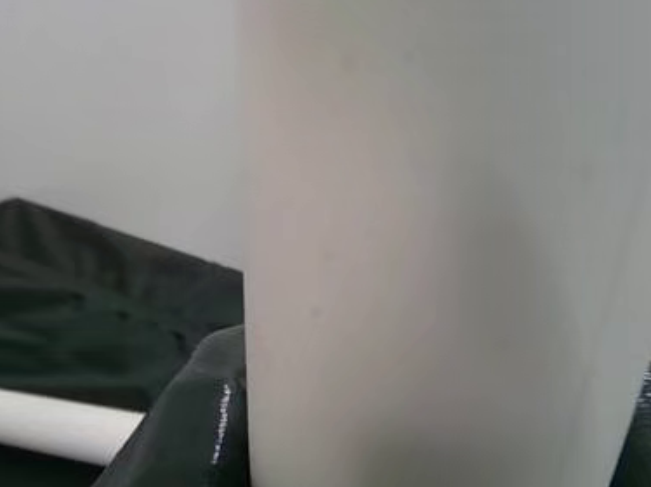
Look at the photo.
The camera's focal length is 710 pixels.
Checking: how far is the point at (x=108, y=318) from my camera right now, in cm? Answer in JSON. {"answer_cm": 48.1}
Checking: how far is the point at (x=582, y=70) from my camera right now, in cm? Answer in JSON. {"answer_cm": 5.0}
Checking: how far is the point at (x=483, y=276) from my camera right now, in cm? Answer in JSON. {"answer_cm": 5.2}
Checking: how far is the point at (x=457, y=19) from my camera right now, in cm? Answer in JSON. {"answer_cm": 4.9}
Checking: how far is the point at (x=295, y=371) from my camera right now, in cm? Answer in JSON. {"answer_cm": 5.5}
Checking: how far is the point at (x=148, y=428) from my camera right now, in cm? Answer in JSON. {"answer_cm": 6.5}
